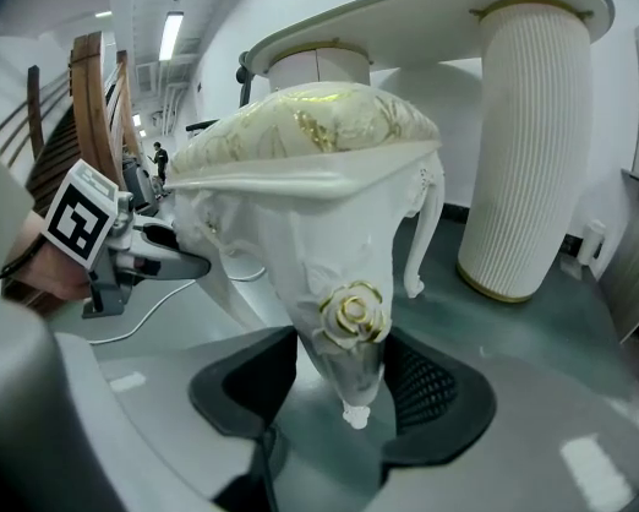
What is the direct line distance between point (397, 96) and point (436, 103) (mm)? About 201 mm apart.
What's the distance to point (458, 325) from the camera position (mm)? Around 381 mm.
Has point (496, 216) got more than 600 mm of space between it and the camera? no
